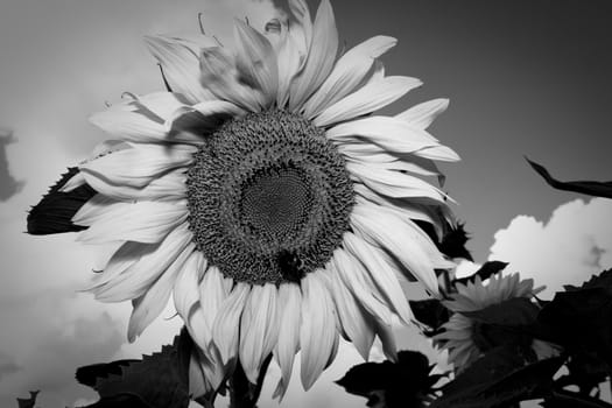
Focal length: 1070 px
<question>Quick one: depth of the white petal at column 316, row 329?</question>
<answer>78.8 centimeters</answer>
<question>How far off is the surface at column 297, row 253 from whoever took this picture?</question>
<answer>82.0 centimeters</answer>
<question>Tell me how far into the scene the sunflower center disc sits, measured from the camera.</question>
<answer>82.3 centimeters</answer>
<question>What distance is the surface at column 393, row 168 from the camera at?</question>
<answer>78.4 centimeters</answer>
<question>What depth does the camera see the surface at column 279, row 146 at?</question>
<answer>80.5 centimeters</answer>
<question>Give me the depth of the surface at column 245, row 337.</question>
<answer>78.9 centimeters</answer>
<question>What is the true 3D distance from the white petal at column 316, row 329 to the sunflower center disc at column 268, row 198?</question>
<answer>10.8 centimeters</answer>
